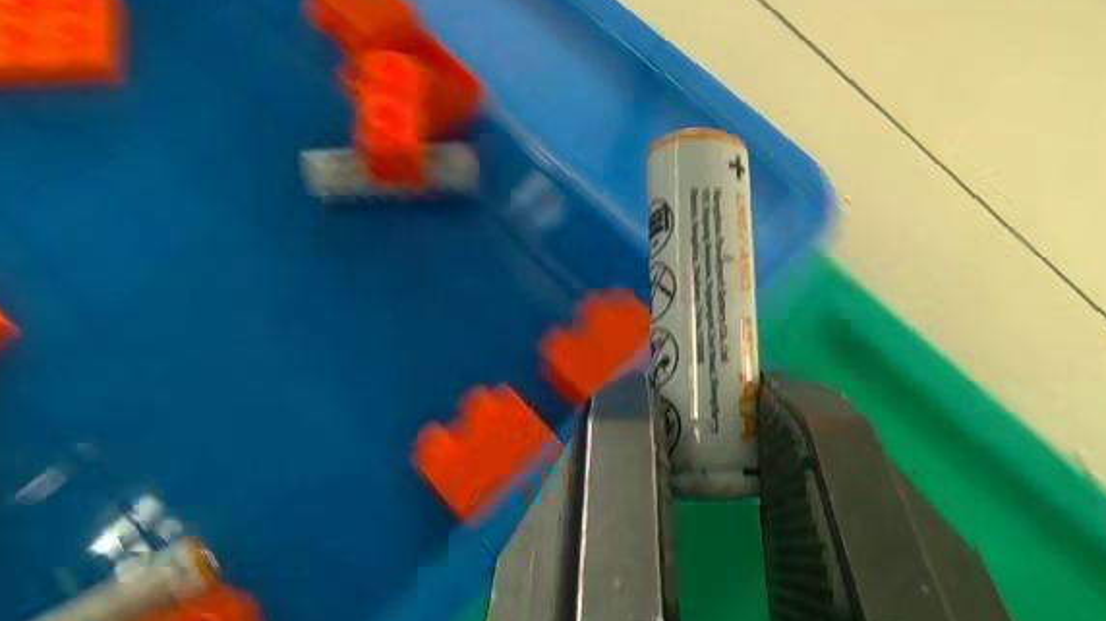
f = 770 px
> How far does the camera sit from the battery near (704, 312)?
9.9 cm.
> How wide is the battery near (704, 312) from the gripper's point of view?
1.3 cm.
